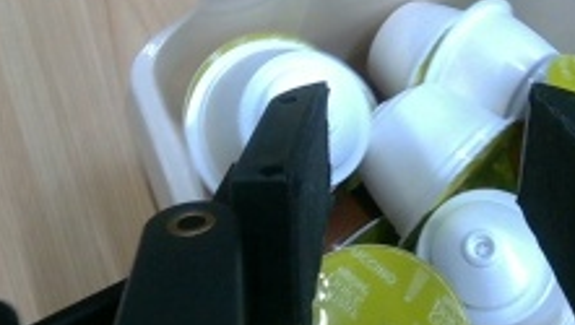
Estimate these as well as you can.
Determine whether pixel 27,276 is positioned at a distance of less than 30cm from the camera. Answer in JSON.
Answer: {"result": true}
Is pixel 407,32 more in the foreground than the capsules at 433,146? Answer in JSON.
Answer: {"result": false}
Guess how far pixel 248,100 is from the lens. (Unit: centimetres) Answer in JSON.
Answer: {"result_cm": 14.6}
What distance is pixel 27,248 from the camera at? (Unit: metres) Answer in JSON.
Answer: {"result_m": 0.186}
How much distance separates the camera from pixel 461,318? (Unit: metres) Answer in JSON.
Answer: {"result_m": 0.140}
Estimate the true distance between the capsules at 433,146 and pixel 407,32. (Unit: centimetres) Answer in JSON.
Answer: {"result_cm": 5.6}
